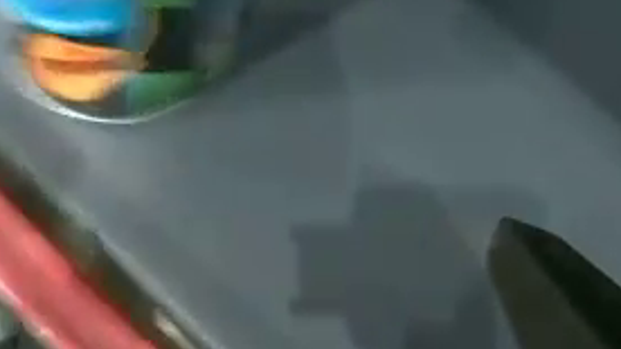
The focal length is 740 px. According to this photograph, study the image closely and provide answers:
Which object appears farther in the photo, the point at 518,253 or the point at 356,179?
the point at 356,179

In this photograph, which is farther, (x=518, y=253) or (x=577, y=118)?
(x=577, y=118)

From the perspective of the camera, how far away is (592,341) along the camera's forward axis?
9.9 cm

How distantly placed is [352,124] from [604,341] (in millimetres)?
133

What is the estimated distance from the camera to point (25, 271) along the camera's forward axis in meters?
0.201

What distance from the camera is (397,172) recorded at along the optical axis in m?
0.222

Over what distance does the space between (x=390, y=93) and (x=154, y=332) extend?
0.320 feet

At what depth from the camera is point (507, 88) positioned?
0.772 ft

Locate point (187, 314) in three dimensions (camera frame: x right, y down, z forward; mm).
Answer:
(-33, 37, 195)

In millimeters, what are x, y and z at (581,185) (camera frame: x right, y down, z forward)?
(75, 4, 231)

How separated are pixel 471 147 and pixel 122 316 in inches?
4.37

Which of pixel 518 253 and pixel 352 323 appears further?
pixel 352 323

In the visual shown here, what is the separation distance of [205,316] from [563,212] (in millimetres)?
106

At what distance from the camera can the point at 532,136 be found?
0.233 meters

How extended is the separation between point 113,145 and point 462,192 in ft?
0.329

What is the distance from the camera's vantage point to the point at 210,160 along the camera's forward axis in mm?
212

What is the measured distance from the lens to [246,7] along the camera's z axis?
8.94 inches

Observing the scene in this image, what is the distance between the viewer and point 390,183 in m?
0.220

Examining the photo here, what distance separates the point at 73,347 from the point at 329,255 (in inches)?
3.15

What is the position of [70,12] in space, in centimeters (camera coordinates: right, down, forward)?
(-5.0, -3.4, 15.1)

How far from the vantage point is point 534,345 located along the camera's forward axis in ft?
0.375
